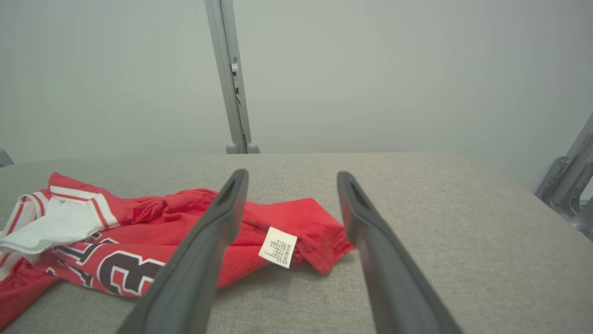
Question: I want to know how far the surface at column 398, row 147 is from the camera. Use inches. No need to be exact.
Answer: 28 inches.

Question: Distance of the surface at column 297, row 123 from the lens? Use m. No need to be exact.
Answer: I'd estimate 0.69 meters.

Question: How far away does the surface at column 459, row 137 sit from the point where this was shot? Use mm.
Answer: Estimated at 674 millimeters.

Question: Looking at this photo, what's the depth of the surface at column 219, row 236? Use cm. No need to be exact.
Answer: Maybe 7 centimeters.

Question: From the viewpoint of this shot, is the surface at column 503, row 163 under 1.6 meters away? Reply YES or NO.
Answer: YES

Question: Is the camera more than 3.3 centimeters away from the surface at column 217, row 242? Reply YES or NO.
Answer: YES

